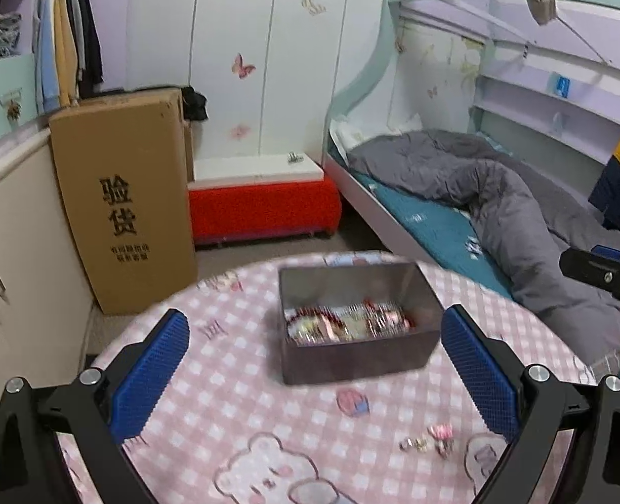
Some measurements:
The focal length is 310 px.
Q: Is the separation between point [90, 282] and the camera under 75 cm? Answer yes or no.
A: No.
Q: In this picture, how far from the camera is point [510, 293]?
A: 80.3 cm.
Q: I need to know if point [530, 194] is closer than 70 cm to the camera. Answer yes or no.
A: No.
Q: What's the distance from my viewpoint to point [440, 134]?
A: 156.5 cm.
